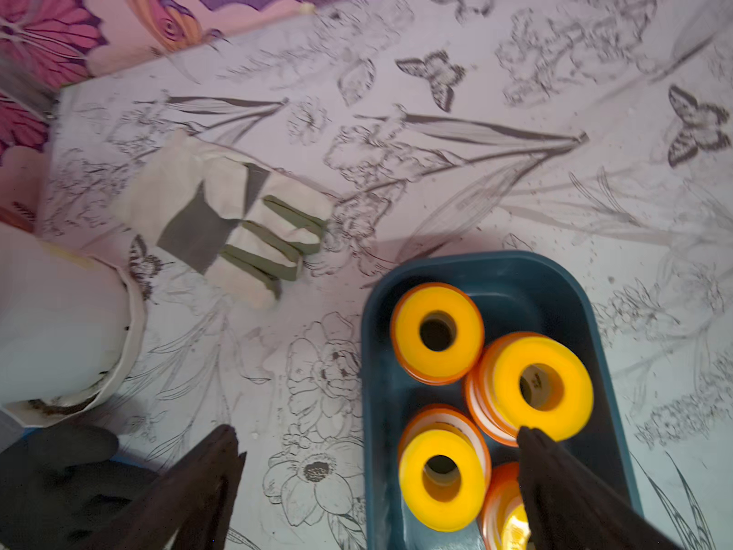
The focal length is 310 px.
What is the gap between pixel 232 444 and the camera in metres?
0.096

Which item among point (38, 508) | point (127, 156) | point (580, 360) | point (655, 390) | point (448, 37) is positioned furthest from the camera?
point (127, 156)

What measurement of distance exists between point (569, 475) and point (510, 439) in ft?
0.566

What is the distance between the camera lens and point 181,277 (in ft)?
1.188

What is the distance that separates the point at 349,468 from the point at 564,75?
444 mm

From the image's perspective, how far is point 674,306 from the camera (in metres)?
0.256

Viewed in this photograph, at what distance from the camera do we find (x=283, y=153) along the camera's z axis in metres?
0.379

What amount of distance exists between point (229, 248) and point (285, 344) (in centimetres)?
12.0

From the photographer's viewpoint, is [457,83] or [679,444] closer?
[679,444]

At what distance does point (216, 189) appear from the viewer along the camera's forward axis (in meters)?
0.363

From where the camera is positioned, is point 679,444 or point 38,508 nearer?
point 679,444

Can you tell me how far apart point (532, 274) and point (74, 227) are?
53.8 cm

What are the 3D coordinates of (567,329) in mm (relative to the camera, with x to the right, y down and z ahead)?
(156, 39, 231)

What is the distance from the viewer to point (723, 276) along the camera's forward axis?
0.254 metres

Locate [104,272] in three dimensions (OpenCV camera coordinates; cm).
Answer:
(-27.8, -0.2, 34.3)

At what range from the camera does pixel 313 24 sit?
424 mm

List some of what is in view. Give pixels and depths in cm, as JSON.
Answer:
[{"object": "work glove", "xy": [234, 223], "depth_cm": 35.7}, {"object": "storage box", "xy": [516, 276], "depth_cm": 25.8}, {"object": "black glove", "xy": [59, 476], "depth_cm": 29.6}, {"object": "spool", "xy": [501, 504], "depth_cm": 21.7}, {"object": "potted plant", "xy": [40, 332], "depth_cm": 26.7}]

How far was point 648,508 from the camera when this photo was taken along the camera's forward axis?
0.745 feet
